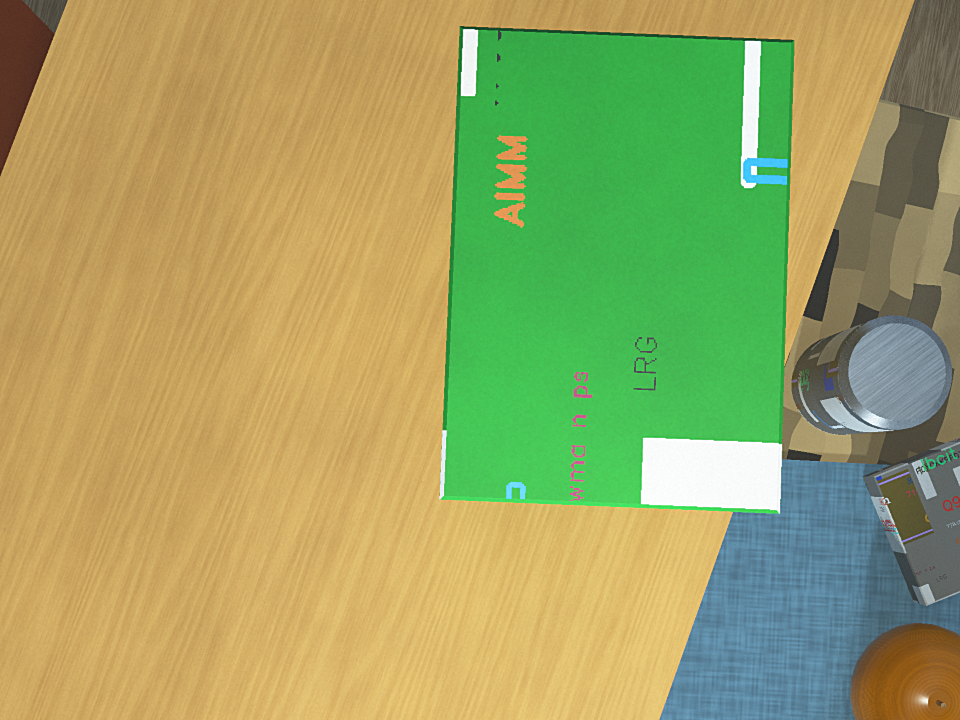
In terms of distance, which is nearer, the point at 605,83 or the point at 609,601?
the point at 605,83

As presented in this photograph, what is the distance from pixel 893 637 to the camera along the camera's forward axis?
916mm

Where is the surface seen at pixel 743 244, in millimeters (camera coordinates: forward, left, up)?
(348, -51, 22)

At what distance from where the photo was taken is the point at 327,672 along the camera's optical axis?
50.7cm

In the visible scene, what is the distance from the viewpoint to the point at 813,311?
97.2 centimetres

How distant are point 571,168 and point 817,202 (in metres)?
0.183

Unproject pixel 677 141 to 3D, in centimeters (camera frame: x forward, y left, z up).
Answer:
(34.9, -3.8, 4.2)

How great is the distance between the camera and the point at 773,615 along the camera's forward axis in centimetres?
96.1

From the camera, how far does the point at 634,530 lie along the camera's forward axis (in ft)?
1.670

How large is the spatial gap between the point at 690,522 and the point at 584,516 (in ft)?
0.098

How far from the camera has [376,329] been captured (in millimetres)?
512

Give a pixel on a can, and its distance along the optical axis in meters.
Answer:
(873, 377), 0.836 meters

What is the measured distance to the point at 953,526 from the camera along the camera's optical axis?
0.935 meters

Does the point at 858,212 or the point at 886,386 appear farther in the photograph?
the point at 858,212

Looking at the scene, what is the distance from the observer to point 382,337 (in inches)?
20.17

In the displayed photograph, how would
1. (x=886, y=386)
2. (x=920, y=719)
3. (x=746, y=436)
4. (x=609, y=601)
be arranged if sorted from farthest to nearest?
(x=920, y=719) → (x=886, y=386) → (x=609, y=601) → (x=746, y=436)

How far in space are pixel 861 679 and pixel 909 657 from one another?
0.028 m

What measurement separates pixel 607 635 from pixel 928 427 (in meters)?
0.506
